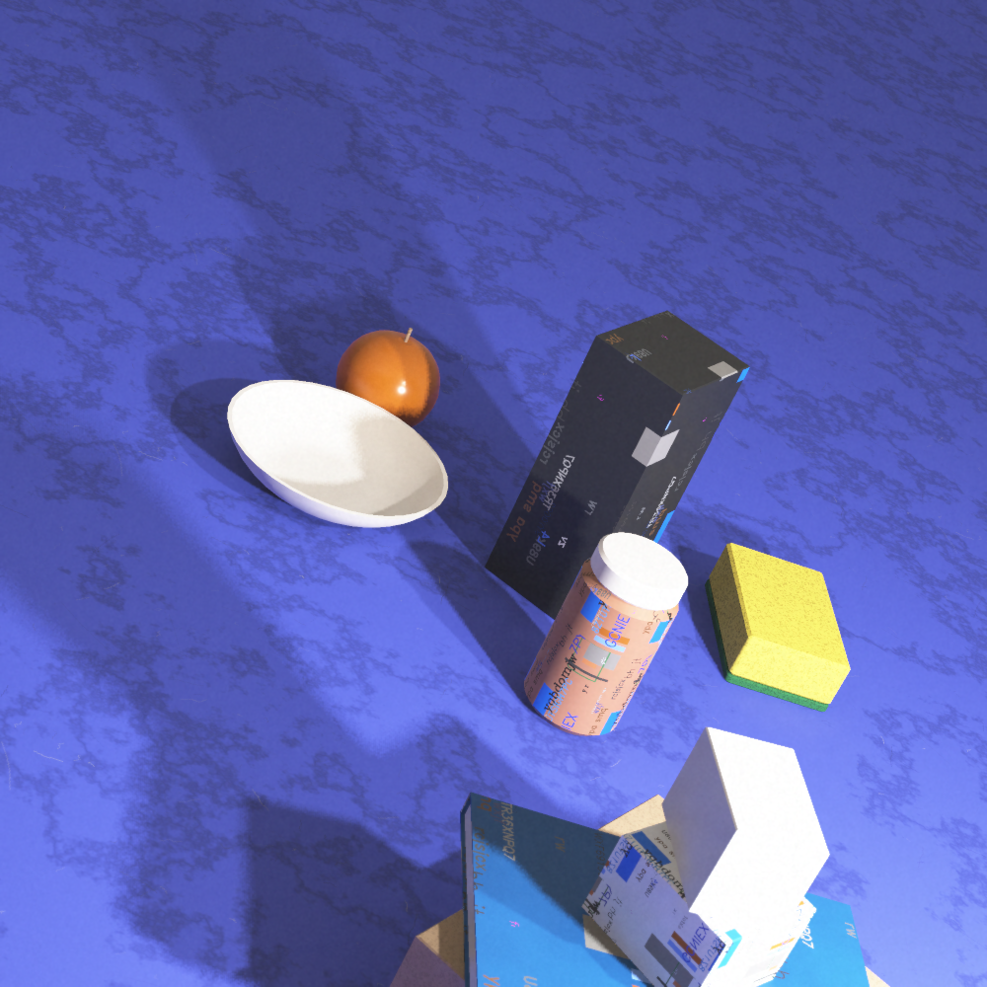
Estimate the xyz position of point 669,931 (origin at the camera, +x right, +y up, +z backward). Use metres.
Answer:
(0.078, -0.193, -0.986)

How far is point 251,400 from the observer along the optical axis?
1.423 m

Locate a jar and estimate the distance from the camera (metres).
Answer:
(606, 635), 1.258 metres

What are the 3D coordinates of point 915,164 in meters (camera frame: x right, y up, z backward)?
(0.468, 0.365, -2.482)

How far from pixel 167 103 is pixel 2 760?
0.855 meters

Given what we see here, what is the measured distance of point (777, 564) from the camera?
1.490 m

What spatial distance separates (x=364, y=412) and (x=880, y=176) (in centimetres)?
109.5

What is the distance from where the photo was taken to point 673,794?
101.9 cm

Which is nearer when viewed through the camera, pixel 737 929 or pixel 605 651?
pixel 737 929

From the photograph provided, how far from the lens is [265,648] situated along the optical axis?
1.251 metres

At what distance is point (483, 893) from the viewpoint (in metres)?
1.003

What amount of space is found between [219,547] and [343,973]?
0.335 meters

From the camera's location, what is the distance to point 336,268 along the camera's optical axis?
168.7cm

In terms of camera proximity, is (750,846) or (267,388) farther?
(267,388)

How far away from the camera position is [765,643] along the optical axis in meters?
1.400

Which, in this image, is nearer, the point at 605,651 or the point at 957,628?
the point at 605,651

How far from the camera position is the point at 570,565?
1.378m

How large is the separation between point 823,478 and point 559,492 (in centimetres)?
40.9
